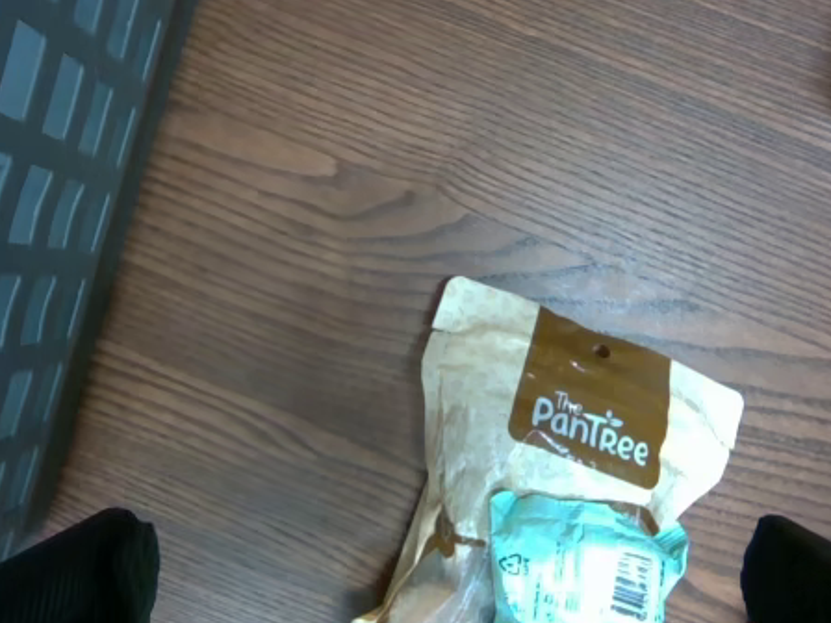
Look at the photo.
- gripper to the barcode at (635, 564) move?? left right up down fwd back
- 0.079 m right, 0.114 m down and 0.102 m forward
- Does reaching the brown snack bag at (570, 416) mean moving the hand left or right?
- right
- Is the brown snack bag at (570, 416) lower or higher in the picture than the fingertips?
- higher
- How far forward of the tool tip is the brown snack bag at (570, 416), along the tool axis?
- approx. 0.145 m
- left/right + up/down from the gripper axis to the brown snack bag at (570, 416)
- 0.057 m right and 0.073 m down
